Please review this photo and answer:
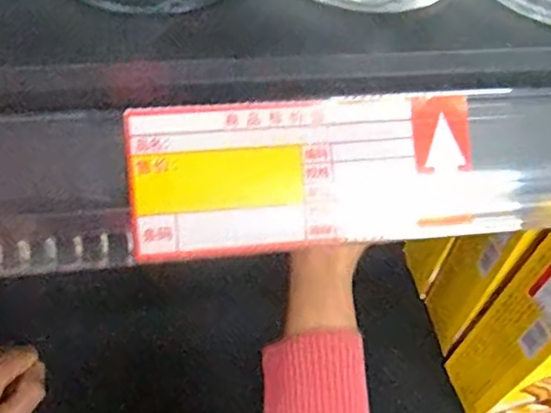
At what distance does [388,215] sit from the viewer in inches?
6.54

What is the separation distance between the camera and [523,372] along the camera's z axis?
43.7 centimetres

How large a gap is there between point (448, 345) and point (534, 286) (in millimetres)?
146

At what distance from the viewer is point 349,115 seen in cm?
16.4

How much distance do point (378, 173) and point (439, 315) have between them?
1.376 feet

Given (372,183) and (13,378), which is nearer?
(372,183)

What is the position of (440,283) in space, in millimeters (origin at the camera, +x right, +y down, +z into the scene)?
(148, 69, 549)

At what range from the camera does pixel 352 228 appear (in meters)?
0.163

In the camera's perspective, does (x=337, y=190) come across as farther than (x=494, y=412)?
No

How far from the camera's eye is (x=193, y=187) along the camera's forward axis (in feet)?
0.509

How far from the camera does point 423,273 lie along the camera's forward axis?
0.584 meters

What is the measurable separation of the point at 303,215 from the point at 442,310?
0.420 m

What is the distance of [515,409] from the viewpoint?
495 millimetres

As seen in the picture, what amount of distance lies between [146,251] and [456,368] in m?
0.433

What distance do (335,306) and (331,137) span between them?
20.5 cm

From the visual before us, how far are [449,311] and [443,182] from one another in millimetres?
393

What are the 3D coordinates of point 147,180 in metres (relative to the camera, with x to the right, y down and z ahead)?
(-0.033, -0.007, 0.152)

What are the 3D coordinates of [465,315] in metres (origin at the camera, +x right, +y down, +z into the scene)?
(0.157, 0.091, 0.506)

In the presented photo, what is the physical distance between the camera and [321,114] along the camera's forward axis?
0.162 m

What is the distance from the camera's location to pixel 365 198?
0.164 metres
